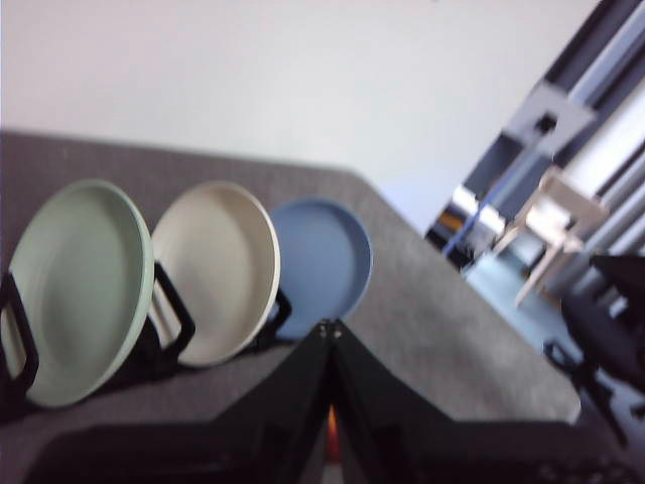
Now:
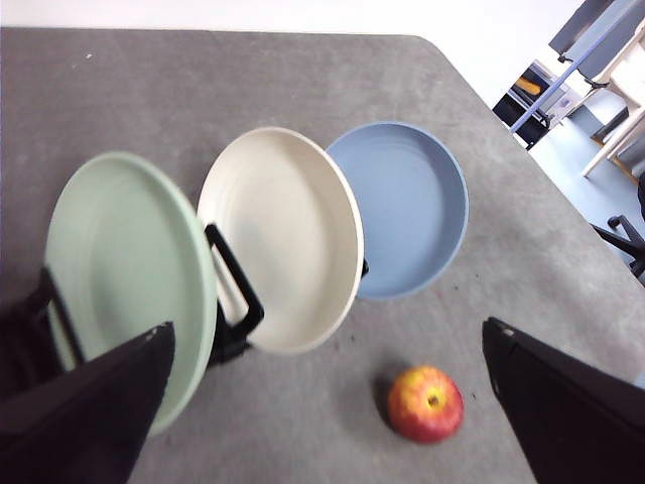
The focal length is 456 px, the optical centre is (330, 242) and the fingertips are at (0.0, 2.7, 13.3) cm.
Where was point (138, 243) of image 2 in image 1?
[92, 257]
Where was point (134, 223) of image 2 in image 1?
[91, 241]
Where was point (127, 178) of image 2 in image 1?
[90, 205]
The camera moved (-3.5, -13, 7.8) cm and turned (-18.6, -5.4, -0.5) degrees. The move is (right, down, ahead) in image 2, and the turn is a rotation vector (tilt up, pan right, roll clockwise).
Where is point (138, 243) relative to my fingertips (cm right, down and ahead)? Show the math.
In image 1: (92, 257)
Lens distortion: small
With the camera's turn undone = (92, 257) rotated by (18.6, 5.4, 0.5) degrees = (136, 106)
Parallax in y = 106 - 243 = -137 px
Pixels from centre = 106 - 242 = -136 px
Depth = (focal length · move down - pixels from centre · move ahead) / parallax = (456 · (-13) - (-136) · 7.8) / (-137) = (-5928 - (-1060.8)) / (-137) = -4867.2 / (-137) = 35.5 cm
Right of the camera = (x - centre x) · depth / focal length = (138 - 330) · 35.5 / 456 = -14.9 cm
Down from the camera = (y - centre y) · depth / focal length = (243 - 242) · 35.5 / 456 = 0.1 cm
From the fingertips = (right, down, depth) - fingertips = (-14.9, 0.1, 35.5) - (0.0, 2.7, 13.3) = (-14.9, -2.6, 22.2) cm
Would closing now pinch that exact spot? no
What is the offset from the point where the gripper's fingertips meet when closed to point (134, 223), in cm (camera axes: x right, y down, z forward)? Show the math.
In image 1: (91, 241)
Lens distortion: small
With the camera's turn undone = (91, 241) rotated by (18.6, 5.4, 0.5) degrees = (133, 89)
Parallax in y = 89 - 223 = -134 px
Pixels from centre = 89 - 242 = -153 px
Depth = (focal length · move down - pixels from centre · move ahead) / parallax = (456 · (-13) - (-153) · 7.8) / (-134) = (-5928 - (-1193.4)) / (-134) = -4734.6 / (-134) = 35.3 cm
Right of the camera = (x - centre x) · depth / focal length = (134 - 330) · 35.3 / 456 = -15.2 cm
Down from the camera = (y - centre y) · depth / focal length = (223 - 242) · 35.3 / 456 = -1.5 cm
From the fingertips = (right, down, depth) - fingertips = (-15.2, -1.5, 35.3) - (0.0, 2.7, 13.3) = (-15.2, -4.2, 22.0) cm
Would closing now pinch that exact spot? no
